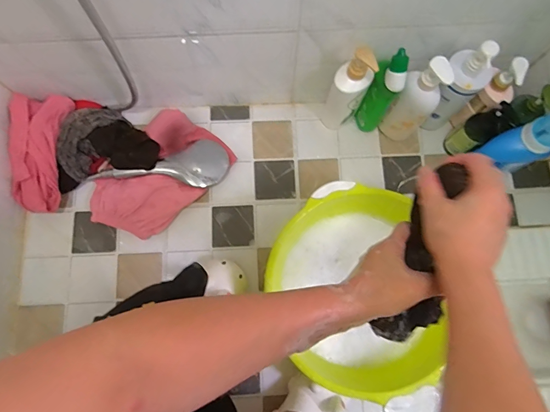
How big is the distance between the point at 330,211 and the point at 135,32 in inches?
18.27

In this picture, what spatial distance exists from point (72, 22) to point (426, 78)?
24.41 inches

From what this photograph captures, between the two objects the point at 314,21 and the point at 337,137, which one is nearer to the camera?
the point at 314,21

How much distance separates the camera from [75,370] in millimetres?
220

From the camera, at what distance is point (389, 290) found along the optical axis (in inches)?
13.42

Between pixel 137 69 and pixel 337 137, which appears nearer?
pixel 137 69

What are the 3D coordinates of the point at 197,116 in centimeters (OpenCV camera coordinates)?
(-18.3, -21.1, 86.1)

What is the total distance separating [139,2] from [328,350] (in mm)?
686

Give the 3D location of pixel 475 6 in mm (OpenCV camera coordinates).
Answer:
(345, -343, 628)

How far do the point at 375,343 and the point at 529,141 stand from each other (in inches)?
19.06

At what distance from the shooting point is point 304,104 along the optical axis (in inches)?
34.13

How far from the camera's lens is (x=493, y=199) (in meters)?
0.33

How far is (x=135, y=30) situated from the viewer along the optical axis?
0.61 metres

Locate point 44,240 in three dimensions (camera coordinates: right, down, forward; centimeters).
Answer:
(-50.8, 7.5, 80.5)

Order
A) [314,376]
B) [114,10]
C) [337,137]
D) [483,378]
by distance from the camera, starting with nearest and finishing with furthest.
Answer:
[483,378], [114,10], [314,376], [337,137]

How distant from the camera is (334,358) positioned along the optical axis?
2.366 ft

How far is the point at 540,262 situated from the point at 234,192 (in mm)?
701

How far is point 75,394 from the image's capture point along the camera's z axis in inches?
8.25

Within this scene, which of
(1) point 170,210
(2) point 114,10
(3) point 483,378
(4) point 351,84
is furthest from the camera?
(1) point 170,210

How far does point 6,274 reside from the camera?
0.73 meters

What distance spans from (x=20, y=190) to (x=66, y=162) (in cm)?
10.9

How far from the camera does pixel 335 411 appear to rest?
2.169ft

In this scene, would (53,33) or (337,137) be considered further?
(337,137)
